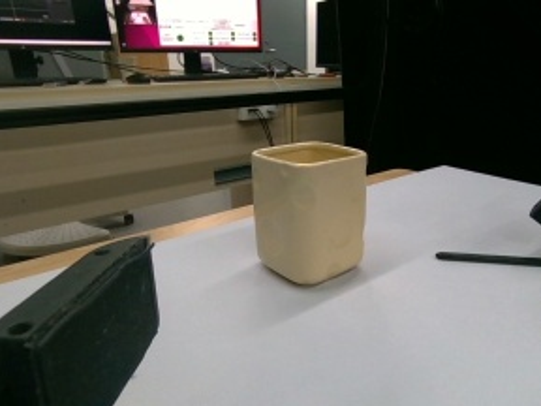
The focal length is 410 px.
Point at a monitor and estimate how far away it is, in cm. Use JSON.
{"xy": [188, 27], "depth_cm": 171.2}
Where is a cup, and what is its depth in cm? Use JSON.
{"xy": [310, 173], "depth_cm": 31.2}
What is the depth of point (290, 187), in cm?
32.0
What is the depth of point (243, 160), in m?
1.71
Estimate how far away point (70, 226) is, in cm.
182.9
